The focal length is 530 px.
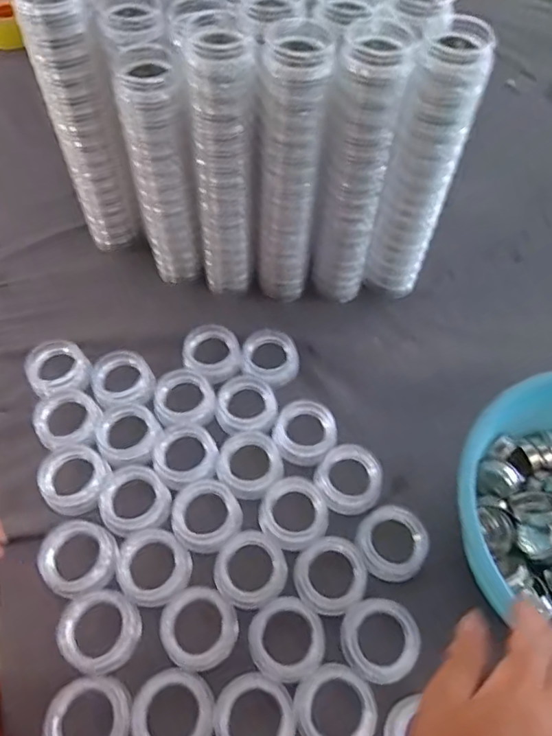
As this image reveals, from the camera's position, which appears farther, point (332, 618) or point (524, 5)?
point (524, 5)

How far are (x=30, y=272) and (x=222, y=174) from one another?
32.6 centimetres

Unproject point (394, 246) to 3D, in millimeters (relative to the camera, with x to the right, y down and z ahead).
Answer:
(149, -153, 668)

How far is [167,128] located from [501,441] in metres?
0.453

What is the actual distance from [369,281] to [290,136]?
264mm

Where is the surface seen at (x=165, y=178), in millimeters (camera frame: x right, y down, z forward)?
(-118, -203, 567)

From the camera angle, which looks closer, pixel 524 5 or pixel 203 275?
pixel 203 275

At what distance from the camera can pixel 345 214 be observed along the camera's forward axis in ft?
1.939

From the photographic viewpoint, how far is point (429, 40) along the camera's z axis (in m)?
0.480

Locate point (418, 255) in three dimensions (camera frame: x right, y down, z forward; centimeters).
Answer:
(17.8, -14.1, 66.4)

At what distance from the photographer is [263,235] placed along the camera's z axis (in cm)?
62.0

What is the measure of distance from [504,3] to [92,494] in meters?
1.388

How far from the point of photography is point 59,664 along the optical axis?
18.76 inches

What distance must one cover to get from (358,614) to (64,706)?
264mm

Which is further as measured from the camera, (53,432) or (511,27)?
(511,27)

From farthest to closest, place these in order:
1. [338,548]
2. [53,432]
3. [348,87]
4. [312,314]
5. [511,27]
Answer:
1. [511,27]
2. [312,314]
3. [53,432]
4. [338,548]
5. [348,87]

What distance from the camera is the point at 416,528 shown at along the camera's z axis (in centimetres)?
52.3

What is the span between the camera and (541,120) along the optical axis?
971 mm

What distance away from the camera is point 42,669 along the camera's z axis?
47.3cm

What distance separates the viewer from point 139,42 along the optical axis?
1.666 feet

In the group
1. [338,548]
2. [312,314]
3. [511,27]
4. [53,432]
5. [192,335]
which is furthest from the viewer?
[511,27]

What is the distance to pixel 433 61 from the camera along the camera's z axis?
0.469 m

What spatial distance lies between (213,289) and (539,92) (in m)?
0.764
